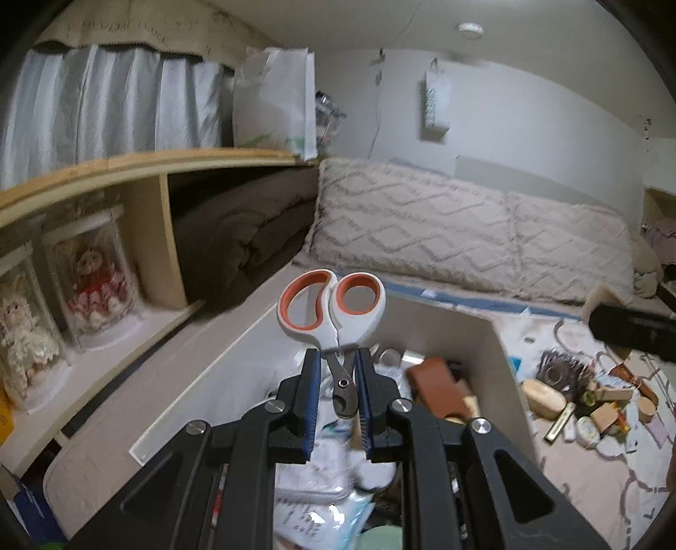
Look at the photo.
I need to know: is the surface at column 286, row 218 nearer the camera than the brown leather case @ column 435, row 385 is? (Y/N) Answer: N.
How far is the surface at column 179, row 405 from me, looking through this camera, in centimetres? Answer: 14.0
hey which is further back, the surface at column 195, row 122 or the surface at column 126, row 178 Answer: surface at column 195, row 122
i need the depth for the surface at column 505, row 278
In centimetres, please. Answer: 64.6
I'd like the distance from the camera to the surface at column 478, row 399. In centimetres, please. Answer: 26.9
